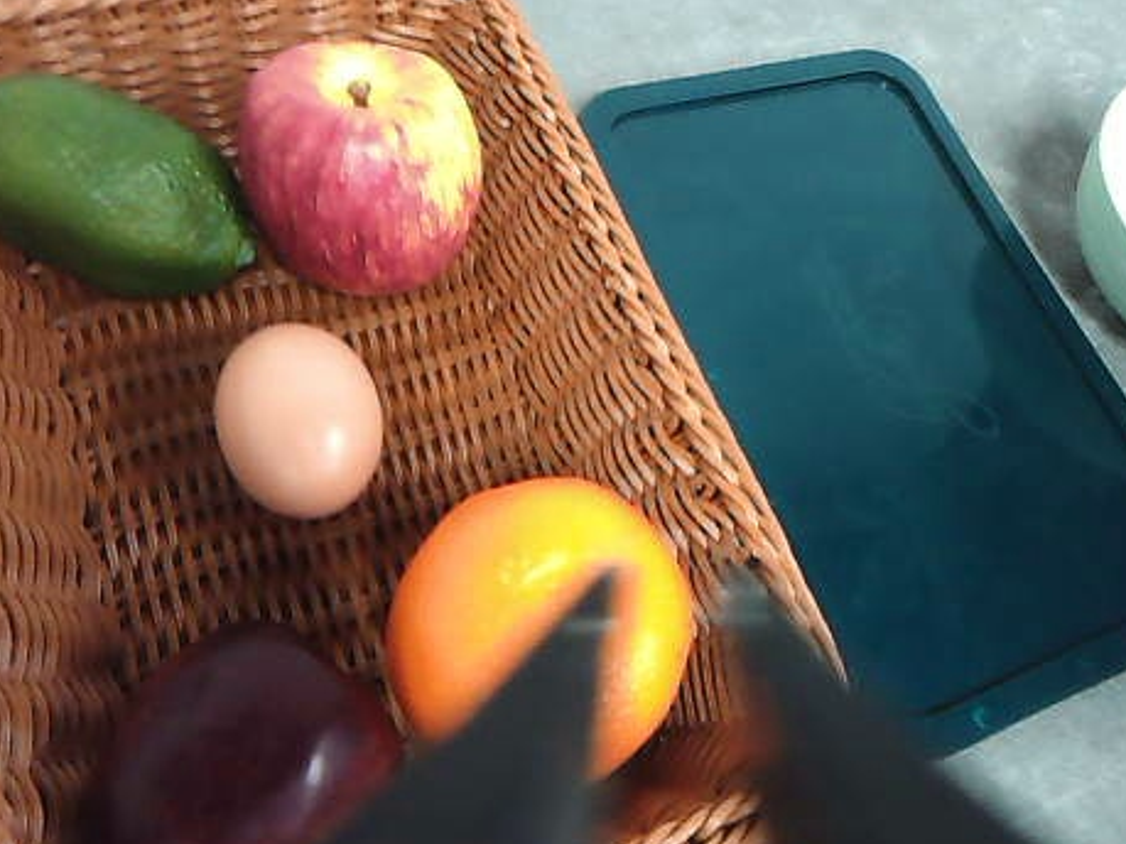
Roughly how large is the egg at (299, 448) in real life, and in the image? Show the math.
Physical size ≈ 5.5 cm
Edge pixels: (299, 325), (299, 518)
Size in pixels = 518 - 325 = 193 px
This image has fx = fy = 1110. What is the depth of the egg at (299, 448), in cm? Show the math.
Depth = focal length · physical size / size in pixels = 1110 · 5.5 / 193 = 31.6 cm
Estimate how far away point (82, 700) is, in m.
0.273
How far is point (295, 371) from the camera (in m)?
0.306
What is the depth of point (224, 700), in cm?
24.2
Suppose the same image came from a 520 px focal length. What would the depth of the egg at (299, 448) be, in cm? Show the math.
Depth = focal length · physical size / size in pixels = 520 · 5.5 / 193 = 14.8 cm
